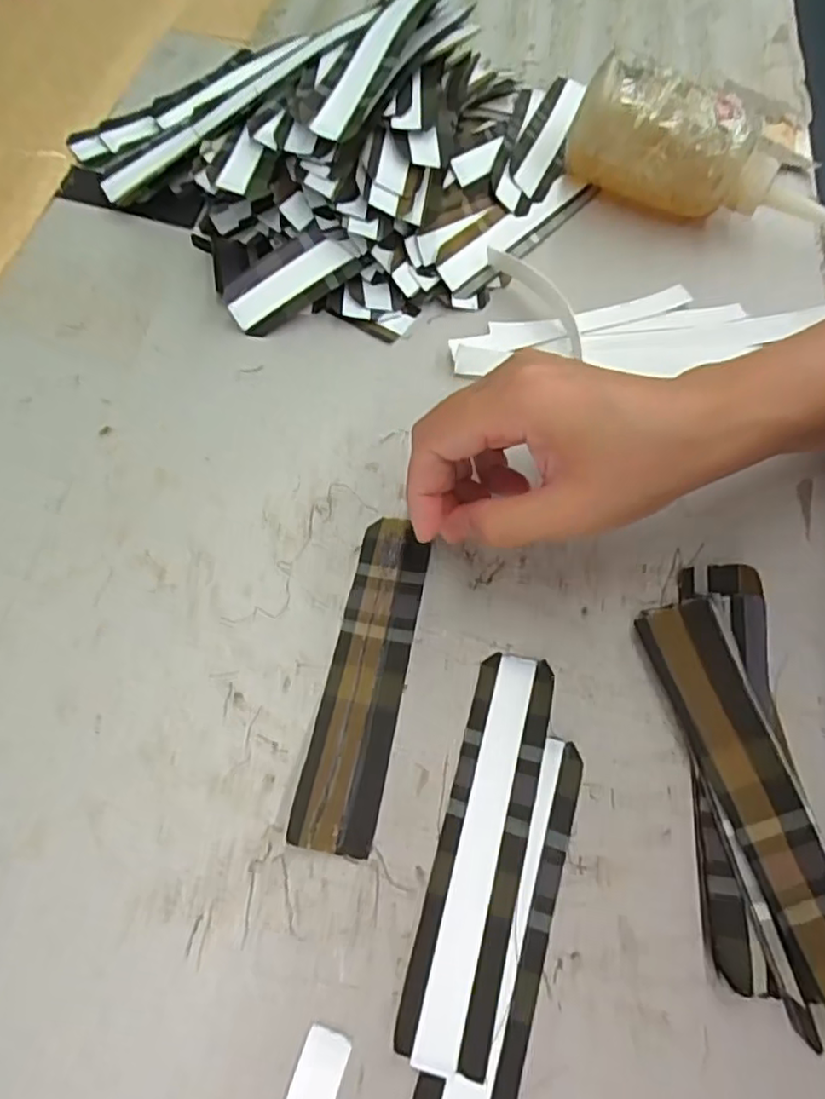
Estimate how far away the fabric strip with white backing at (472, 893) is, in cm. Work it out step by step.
Opposite edges: (511, 655), (435, 1079)
Physical span ≈ 16.1 cm
Span in the image = √((511 − 435)² + (1079 − 655)²) = 431 px
Focal length ≈ 660 px
Distance = focal length × physical span / span in the image = 660 × 16.1 / 431 = 24.7 cm
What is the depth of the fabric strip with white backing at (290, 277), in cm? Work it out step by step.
Opposite edges: (230, 317), (351, 239)
Physical span ≈ 7.6 cm
Span in the image = √((351 − 230)² + (317 − 239)²) = 144 px
Distance = focal length × physical span / span in the image = 660 × 7.6 / 144 = 34.8 cm
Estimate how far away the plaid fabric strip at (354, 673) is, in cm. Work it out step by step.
Opposite edges: (393, 518), (327, 854)
Physical span ≈ 14.2 cm
Span in the image = √((393 − 327)² + (854 − 518)²) = 342 px
Distance = focal length × physical span / span in the image = 660 × 14.2 / 342 = 27.4 cm
